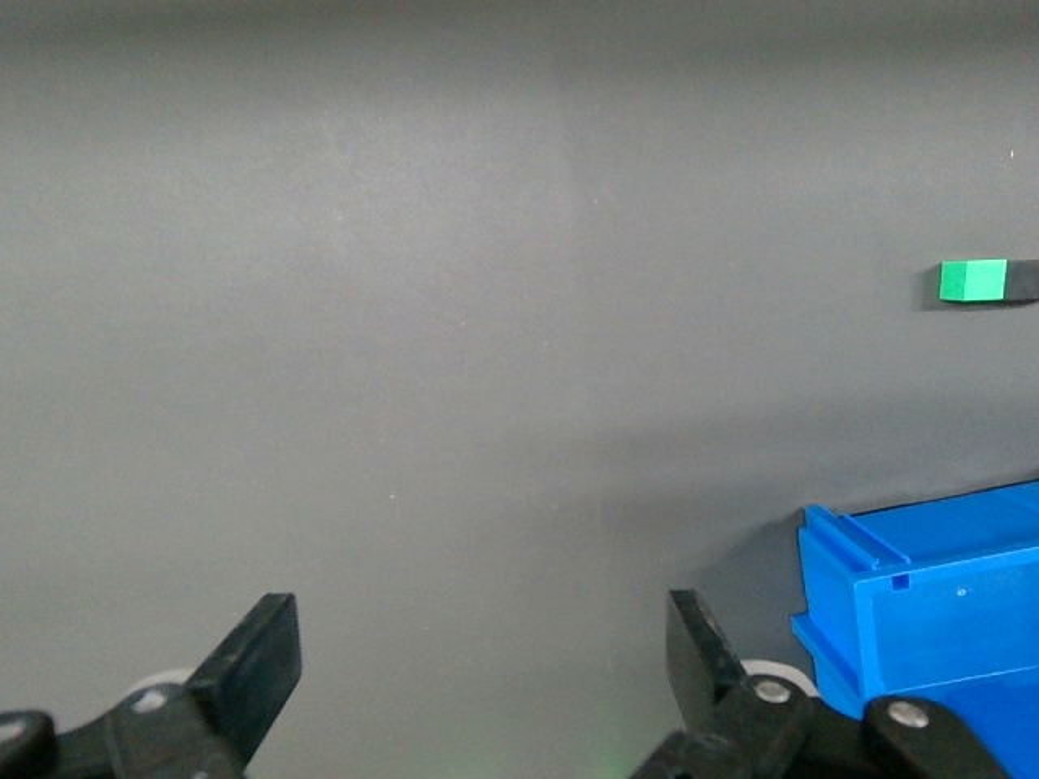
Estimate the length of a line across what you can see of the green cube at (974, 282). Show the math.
Real size ≈ 3.6 cm
Endpoints: (974, 260), (974, 301)
Apparent size = 301 - 260 = 41 px
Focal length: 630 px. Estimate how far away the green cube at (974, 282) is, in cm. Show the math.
Distance from the camera = focal length · real size / apparent size = 630 · 3.6 / 41 = 55.3 cm
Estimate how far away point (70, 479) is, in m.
0.61
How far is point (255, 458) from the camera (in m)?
0.61
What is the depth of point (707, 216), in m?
0.57
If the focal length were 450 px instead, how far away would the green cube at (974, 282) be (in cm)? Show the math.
Distance from the camera = focal length · real size / apparent size = 450 · 3.6 / 41 = 39.5 cm
